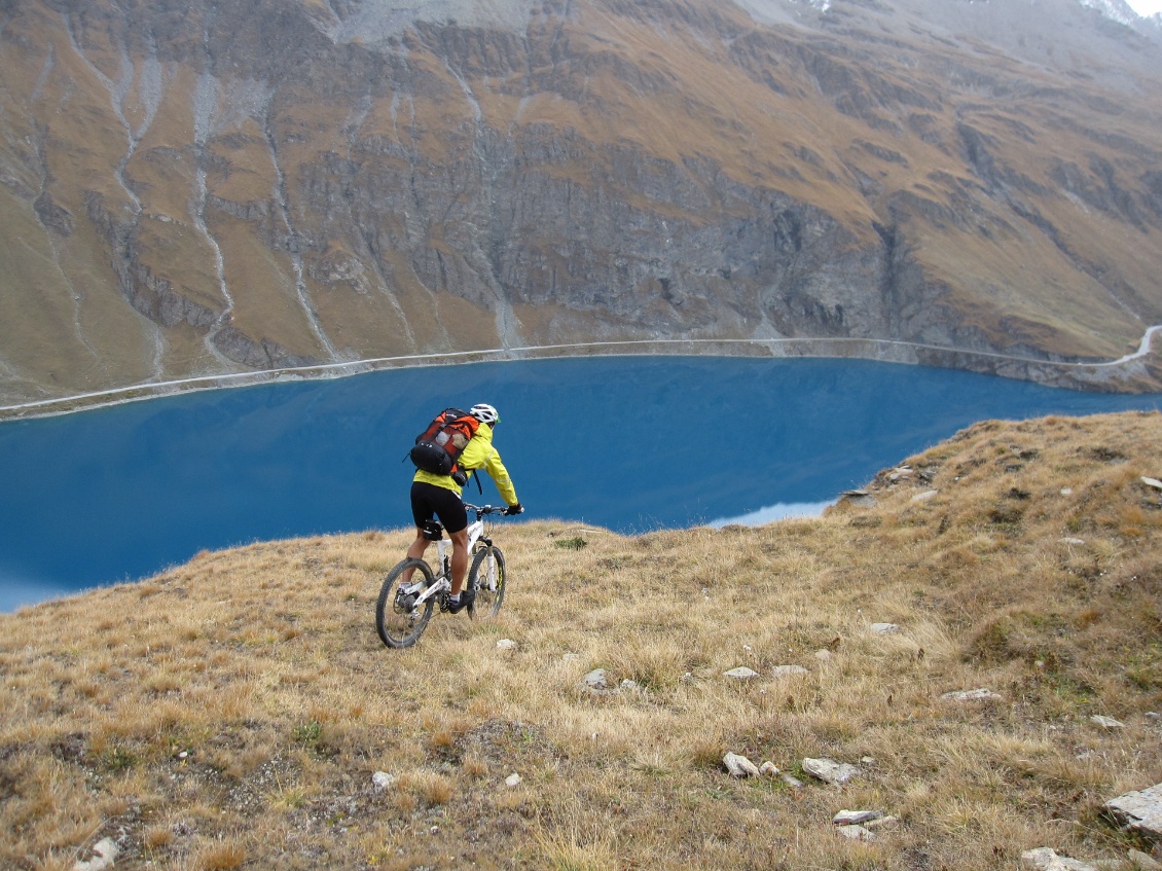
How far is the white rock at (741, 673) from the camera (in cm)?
783.2
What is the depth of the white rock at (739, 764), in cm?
551.2
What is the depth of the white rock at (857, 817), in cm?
471.1
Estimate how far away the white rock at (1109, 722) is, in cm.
584.0
